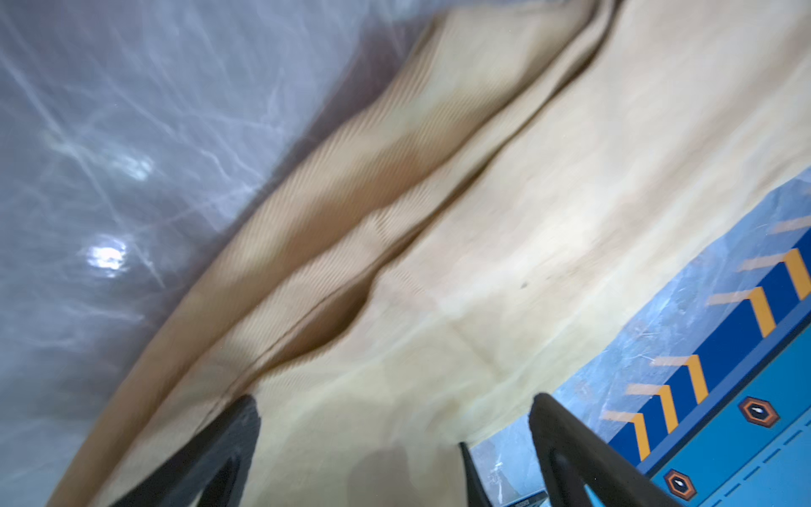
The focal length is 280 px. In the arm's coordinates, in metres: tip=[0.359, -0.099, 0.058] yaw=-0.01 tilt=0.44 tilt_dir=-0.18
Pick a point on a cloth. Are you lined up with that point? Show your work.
Cloth: pixel (575, 136)
Where the gripper would land: (354, 313)
Gap right in the picture ≈ 0.077 m
Gap up in the picture ≈ 0.073 m
Picture right, in the arm's axes = (cos(yaw), sin(yaw)) = (cos(-0.01), sin(-0.01)) = (1.000, -0.010)
Picture up, in the arm's axes = (-sin(yaw), cos(yaw)) = (0.010, 1.000)
Move = gap right × picture right + gap up × picture up = 0.077 × (1.000, -0.010) + 0.073 × (0.010, 1.000) = (0.078, 0.072) m
Goal = tip + move = (0.359, -0.099) + (0.078, 0.072) = (0.437, -0.027) m
Length of the move = √(0.078² + 0.072²) = 0.106 m
Lined up (within 0.02 m)? 0.106 ≥ 0.02, so no
